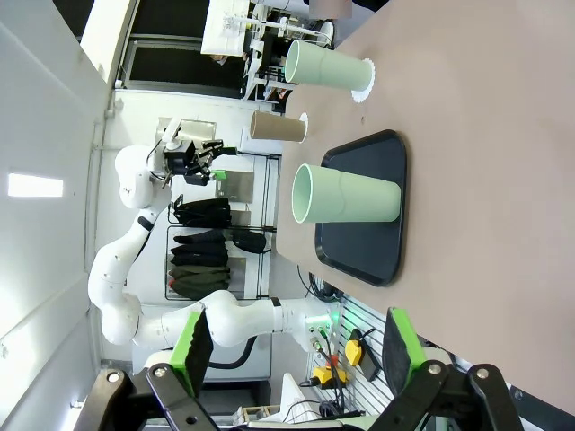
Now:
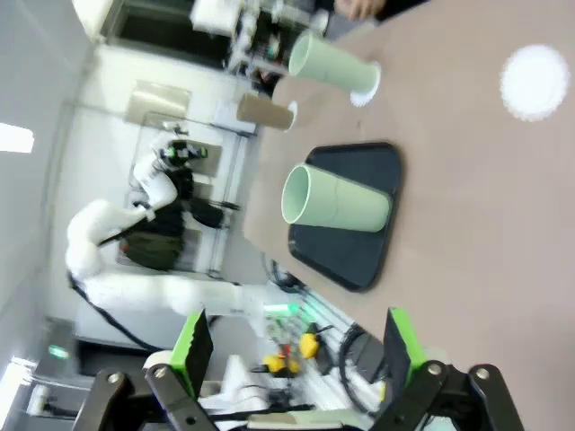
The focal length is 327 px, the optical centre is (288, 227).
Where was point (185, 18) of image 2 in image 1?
[196, 53]
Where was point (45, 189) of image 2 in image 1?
[84, 235]
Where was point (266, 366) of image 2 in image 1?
[315, 379]
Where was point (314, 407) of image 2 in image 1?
[363, 413]
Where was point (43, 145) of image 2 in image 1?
[78, 193]
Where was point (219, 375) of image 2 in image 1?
[279, 397]
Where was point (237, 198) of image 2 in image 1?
[275, 221]
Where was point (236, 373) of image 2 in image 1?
[289, 391]
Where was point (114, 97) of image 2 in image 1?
[139, 137]
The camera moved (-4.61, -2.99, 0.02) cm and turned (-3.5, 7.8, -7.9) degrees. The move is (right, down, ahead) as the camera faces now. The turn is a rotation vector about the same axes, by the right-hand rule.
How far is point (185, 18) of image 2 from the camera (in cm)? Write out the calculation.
Same point in image 1: (196, 53)
Lens distortion: too large to triangulate
Depth by eye ≈ 376.4 cm
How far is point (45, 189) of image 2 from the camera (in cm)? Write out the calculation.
Same point in image 1: (84, 235)
Lens distortion: too large to triangulate
Depth by eye ≈ 302.3 cm
